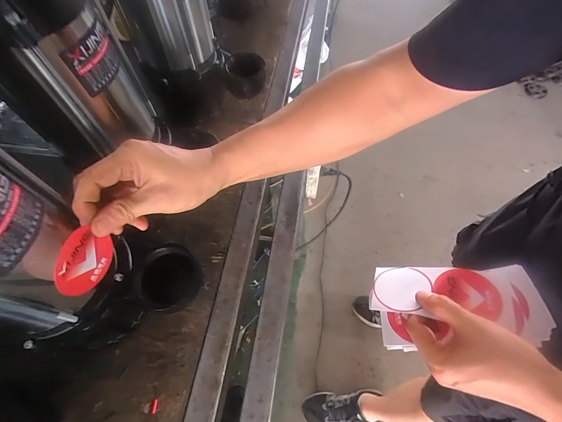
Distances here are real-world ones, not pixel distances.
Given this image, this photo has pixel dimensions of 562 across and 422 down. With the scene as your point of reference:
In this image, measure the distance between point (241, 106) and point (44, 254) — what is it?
45.6cm

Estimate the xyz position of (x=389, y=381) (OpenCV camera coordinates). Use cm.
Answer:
(40.6, 63.4, 105.4)

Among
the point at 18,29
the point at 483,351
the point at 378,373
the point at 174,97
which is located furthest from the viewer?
the point at 378,373

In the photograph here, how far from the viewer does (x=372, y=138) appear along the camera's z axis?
346mm

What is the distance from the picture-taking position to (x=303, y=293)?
1229mm

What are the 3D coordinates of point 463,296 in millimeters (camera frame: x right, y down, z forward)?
(210, 98, 326)

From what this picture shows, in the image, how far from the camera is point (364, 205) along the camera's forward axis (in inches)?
55.79

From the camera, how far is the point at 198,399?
342mm

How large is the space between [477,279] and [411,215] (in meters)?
1.23

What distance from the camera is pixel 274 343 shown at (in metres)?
0.37

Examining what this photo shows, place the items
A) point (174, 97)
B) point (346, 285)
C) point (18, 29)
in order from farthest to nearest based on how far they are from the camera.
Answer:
point (346, 285) → point (174, 97) → point (18, 29)

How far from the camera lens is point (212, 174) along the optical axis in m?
0.30

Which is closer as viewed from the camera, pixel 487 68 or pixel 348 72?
pixel 487 68

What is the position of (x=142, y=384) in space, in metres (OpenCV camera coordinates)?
(-0.174, 0.217, 0.354)

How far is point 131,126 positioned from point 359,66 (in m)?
0.31

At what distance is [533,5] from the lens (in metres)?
0.21

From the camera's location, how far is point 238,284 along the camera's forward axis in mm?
409

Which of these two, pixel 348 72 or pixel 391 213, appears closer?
pixel 348 72

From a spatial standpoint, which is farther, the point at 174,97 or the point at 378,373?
the point at 378,373

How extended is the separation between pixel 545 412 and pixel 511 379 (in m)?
0.03

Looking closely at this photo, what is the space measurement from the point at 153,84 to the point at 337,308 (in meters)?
1.07

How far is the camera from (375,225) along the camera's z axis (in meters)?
1.42

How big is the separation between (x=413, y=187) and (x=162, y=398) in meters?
1.47
